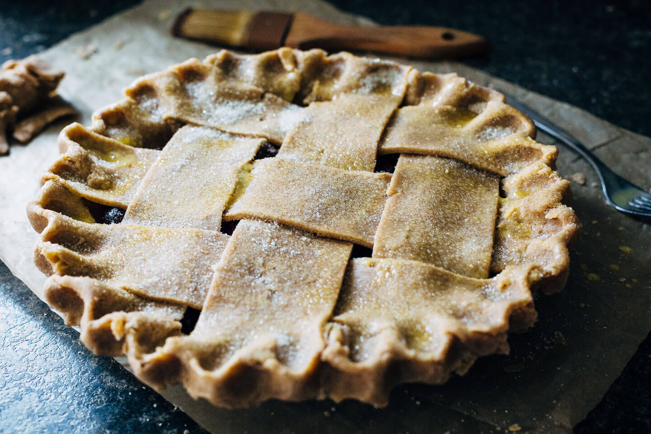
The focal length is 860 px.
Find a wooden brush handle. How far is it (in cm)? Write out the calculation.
Location: (382, 38)
Endpoints: (288, 32), (488, 45)
Span in the image = √((488 - 288)² + (45 - 32)²) = 200 px
Real span ≈ 12.9 cm
Distance = focal length · real span / span in the image = 860 · 12.9 / 200 = 55.5 cm
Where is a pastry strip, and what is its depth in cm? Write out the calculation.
Location: (261, 318)
Endpoints: (208, 399), (316, 238)
Span in the image = √((316 - 208)² + (399 - 238)²) = 194 px
Real span ≈ 8.2 cm
Distance = focal length · real span / span in the image = 860 · 8.2 / 194 = 36.4 cm
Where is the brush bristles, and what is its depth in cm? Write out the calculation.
Location: (214, 25)
Endpoints: (174, 25), (248, 25)
Span in the image = 248 - 174 = 74 px
Real span ≈ 4.9 cm
Distance = focal length · real span / span in the image = 860 · 4.9 / 74 = 56.9 cm
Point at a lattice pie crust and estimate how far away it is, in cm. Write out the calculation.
Location: (301, 228)
Endpoints: (35, 228), (578, 224)
Span in the image = √((578 - 35)² + (228 - 224)²) = 543 px
Real span ≈ 24.8 cm
Distance = focal length · real span / span in the image = 860 · 24.8 / 543 = 39.3 cm
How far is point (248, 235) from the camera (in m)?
0.383
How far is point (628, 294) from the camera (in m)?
0.416
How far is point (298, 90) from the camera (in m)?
0.464
